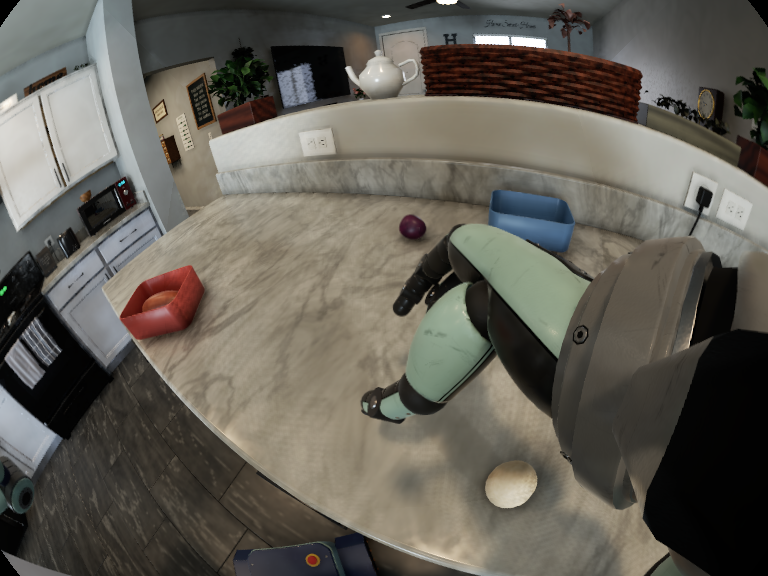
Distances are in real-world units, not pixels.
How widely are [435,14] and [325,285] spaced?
19.586ft

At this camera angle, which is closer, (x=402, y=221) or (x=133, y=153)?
(x=402, y=221)

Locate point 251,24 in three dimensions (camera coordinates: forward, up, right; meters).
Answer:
(2.077, 3.262, -1.640)

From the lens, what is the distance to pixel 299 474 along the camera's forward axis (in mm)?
221

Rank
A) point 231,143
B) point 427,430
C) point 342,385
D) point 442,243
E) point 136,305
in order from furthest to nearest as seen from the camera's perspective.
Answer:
point 231,143, point 136,305, point 342,385, point 427,430, point 442,243

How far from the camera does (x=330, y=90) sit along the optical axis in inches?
144.51

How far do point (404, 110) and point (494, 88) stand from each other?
208 mm

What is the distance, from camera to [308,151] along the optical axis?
28.30 inches

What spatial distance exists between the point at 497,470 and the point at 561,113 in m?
0.593

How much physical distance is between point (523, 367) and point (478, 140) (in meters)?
0.591

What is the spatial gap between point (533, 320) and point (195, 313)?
52.2cm

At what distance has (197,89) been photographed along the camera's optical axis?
2360mm

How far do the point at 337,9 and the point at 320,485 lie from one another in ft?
17.013

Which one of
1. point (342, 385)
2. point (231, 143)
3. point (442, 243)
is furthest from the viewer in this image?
point (231, 143)

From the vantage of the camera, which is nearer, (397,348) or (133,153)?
(397,348)

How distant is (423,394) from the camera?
0.101 metres

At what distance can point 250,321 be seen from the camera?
0.396 m

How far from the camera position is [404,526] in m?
0.177

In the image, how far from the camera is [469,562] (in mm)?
142

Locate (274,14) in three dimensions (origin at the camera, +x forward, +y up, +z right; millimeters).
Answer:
(2254, 3668, -1469)

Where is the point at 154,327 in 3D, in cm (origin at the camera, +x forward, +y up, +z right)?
(37.4, -7.0, -40.5)

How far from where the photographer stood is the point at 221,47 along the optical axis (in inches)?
76.11

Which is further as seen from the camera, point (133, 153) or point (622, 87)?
point (133, 153)
